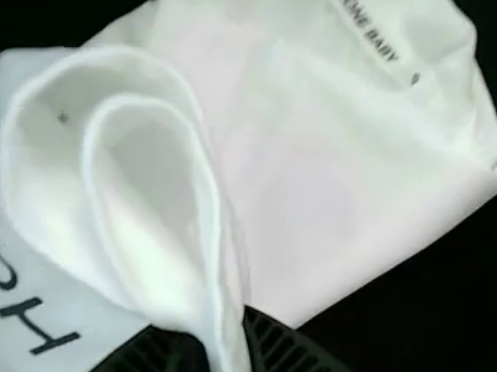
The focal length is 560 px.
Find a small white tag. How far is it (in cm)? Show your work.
Position in the image: (355, 3)
Edge pixels: (347, 24), (379, 0)
Apparent size = sqrt((379 - 347)^2 + (24 - 0)^2) = 40 px
Real size ≈ 1.3 cm
Depth = focal length * real size / apparent size = 560 * 1.3 / 40 = 18.2 cm
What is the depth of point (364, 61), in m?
0.180
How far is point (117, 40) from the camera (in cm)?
21.3
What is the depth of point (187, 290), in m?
0.115
